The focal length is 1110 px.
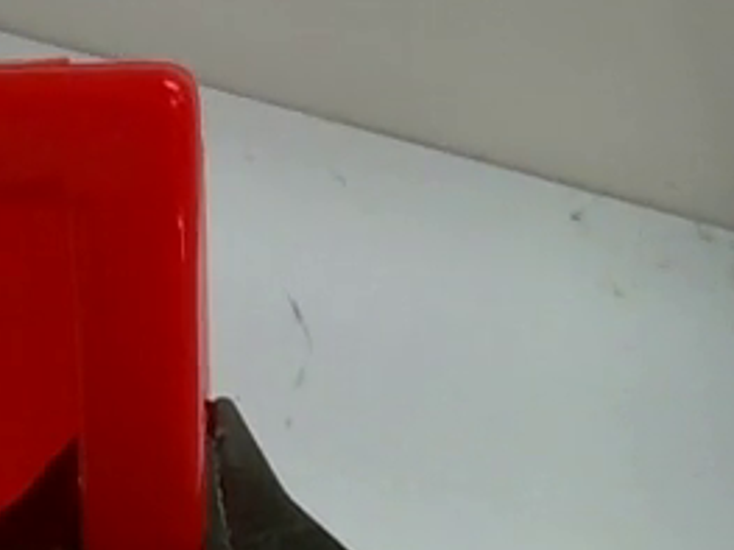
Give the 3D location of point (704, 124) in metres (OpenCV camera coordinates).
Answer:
(0.159, -0.072, 0.556)

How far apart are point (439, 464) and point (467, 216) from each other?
0.135 meters

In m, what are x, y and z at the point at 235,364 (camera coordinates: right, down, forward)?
(-0.054, 0.036, 0.445)

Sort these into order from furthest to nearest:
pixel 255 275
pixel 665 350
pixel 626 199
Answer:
pixel 626 199
pixel 665 350
pixel 255 275

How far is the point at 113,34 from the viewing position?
487mm

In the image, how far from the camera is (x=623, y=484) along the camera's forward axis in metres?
0.494

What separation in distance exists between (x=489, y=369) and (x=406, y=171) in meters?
0.108

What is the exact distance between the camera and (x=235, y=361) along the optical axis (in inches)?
17.55

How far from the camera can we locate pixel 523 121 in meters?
0.548

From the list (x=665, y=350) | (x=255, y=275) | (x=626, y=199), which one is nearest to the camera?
(x=255, y=275)

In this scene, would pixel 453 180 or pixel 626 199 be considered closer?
pixel 453 180

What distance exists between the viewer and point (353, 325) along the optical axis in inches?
18.90

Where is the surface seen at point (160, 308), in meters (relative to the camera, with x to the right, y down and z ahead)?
(-0.016, 0.003, 0.084)

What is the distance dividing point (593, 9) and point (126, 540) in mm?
441

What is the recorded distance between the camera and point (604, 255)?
56.5 centimetres

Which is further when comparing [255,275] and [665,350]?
[665,350]

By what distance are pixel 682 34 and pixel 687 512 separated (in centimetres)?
20.8

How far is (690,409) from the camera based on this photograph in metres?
0.534

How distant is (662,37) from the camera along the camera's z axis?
19.98 inches

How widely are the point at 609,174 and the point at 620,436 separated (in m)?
0.146

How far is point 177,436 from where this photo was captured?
0.088 m
